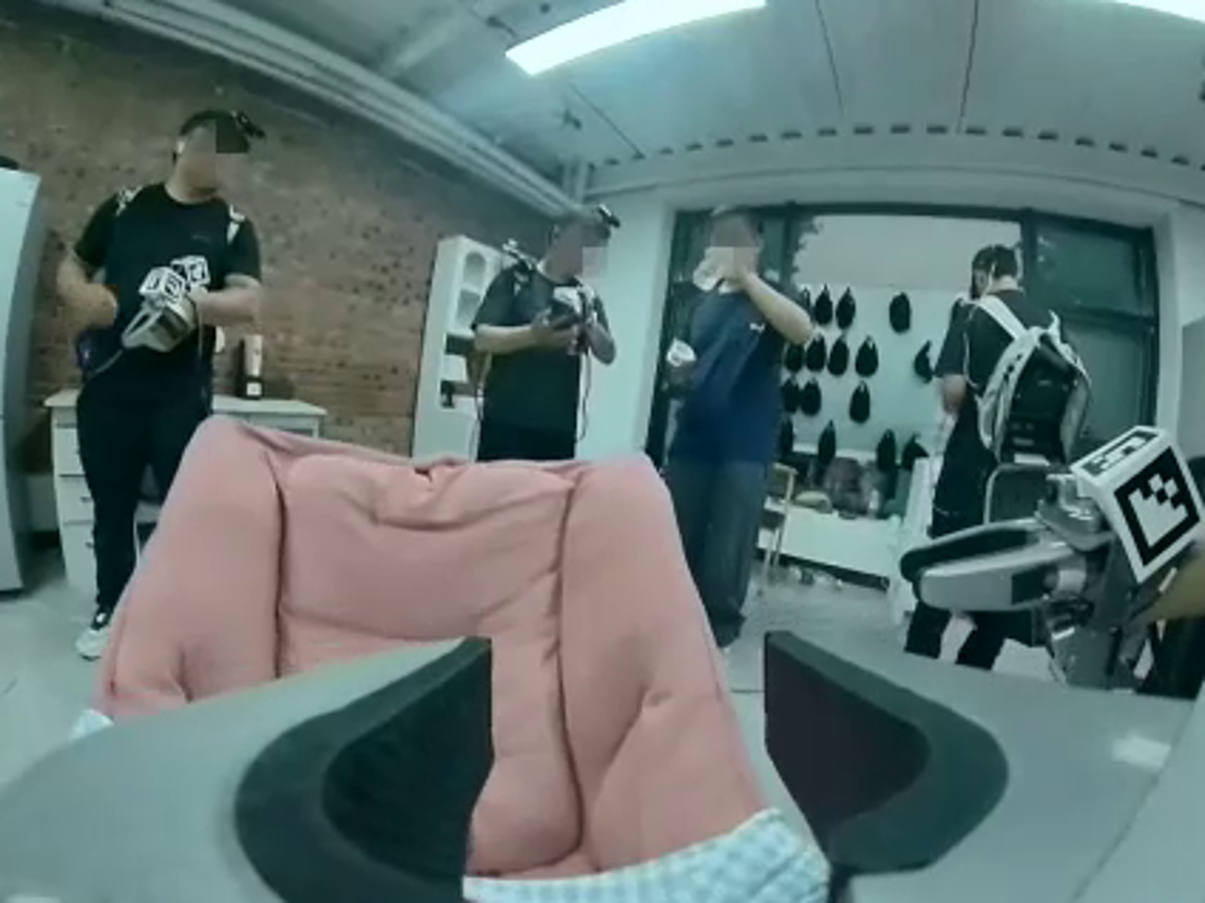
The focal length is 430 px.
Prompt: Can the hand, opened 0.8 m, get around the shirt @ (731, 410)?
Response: yes

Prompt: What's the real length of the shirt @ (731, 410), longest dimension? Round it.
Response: 0.6 m

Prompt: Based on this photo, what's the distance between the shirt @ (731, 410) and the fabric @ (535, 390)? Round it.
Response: 0.7 m

